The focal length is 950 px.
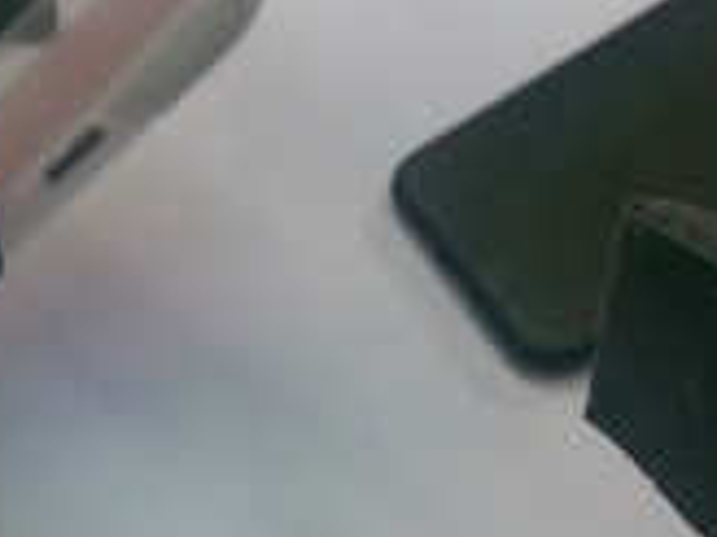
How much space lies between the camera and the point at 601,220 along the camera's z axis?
24.7cm

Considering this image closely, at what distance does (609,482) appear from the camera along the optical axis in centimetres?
22.2

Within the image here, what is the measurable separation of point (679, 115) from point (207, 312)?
0.133 meters

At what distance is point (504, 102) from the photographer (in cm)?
27.4

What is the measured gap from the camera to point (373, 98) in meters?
0.299

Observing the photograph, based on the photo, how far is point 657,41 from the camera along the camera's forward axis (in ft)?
0.892

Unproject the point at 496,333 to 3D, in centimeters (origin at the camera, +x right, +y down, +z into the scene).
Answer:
(3.2, 1.6, 24.6)

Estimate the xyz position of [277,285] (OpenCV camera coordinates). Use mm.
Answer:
(-24, 5, 272)

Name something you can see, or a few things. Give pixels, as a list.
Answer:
- case (133, 15)

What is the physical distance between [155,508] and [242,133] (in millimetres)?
125

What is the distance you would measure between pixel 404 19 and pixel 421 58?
0.019m

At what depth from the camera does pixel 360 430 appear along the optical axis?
0.243m

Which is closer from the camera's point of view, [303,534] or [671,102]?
[303,534]

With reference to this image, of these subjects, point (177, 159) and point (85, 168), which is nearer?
point (85, 168)

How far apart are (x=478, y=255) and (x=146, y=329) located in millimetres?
97

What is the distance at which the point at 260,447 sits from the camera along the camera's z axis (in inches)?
9.70

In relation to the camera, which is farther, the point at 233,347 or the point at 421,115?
the point at 421,115

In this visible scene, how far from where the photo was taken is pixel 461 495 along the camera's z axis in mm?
228
